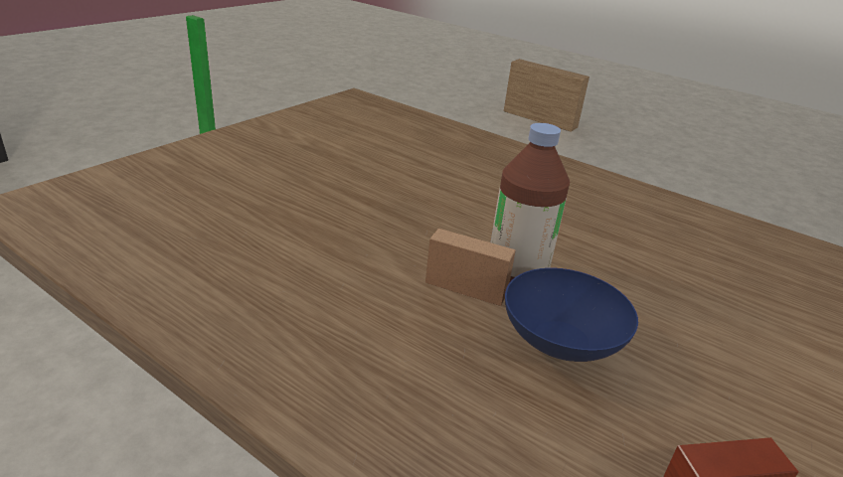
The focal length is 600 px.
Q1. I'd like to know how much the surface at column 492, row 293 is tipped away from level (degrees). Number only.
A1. 90

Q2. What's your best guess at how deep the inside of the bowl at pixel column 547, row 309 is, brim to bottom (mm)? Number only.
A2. 41

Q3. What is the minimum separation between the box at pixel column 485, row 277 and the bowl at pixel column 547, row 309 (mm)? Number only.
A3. 11

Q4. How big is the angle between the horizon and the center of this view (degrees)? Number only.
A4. 31

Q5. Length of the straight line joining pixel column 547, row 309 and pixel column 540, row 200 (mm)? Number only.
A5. 112

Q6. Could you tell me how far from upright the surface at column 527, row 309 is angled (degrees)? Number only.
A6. 50

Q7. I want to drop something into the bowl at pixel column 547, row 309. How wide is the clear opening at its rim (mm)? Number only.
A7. 121

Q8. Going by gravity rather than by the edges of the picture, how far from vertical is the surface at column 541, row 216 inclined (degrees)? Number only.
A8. 0

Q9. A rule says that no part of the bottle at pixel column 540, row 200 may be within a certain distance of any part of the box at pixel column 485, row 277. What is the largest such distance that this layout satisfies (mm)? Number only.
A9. 13

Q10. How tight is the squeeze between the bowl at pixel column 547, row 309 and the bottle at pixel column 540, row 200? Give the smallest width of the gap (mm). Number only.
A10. 24

